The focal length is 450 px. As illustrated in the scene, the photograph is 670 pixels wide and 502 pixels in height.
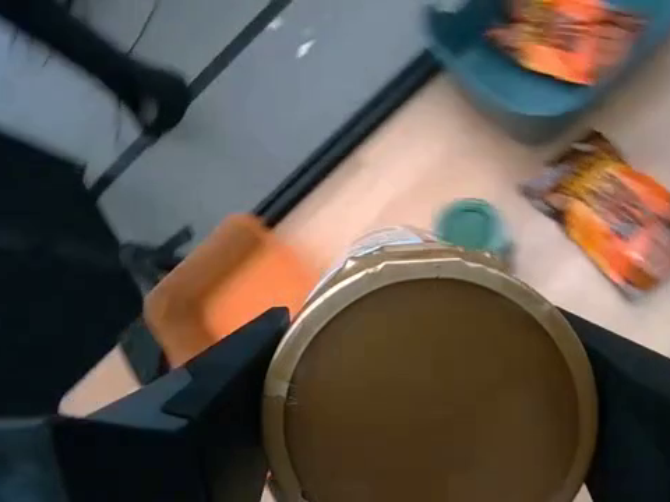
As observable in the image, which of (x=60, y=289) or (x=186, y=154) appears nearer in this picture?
(x=60, y=289)

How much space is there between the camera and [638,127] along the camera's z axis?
0.344 meters

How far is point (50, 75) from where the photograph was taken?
2014 mm

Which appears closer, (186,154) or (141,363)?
(141,363)

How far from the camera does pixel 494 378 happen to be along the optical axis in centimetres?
7.6

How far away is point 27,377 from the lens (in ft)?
3.386

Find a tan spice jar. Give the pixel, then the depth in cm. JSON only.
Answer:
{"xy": [430, 370], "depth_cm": 7.7}

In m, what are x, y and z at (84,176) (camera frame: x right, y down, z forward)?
(-0.960, -0.287, 1.806)

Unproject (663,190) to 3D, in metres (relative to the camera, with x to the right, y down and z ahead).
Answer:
(0.247, -0.046, 0.321)

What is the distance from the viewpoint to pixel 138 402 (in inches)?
2.56

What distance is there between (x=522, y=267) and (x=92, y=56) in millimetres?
1518

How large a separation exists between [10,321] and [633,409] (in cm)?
129.6

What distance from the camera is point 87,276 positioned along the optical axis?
1.396 meters

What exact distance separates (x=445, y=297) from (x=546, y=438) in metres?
0.030

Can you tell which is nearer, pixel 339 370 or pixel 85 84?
pixel 339 370

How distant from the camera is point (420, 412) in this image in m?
0.077

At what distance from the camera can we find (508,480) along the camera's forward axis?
0.251ft

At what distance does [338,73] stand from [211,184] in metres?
0.565
